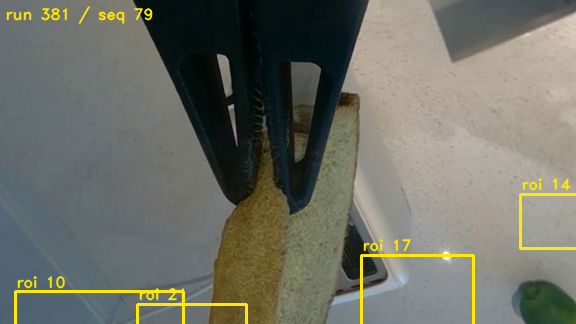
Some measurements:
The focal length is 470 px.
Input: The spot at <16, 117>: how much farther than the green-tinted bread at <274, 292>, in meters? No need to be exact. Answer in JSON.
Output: {"answer_m": 0.55}
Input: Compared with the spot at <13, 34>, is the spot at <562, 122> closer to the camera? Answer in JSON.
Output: {"answer": true}
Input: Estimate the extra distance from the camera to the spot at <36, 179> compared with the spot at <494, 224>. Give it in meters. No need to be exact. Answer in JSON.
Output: {"answer_m": 0.14}
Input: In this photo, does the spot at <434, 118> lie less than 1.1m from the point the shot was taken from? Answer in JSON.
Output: {"answer": true}
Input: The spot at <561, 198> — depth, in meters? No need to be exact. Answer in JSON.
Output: {"answer_m": 0.52}
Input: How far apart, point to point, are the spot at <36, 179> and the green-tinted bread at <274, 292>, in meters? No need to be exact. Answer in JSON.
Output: {"answer_m": 0.69}
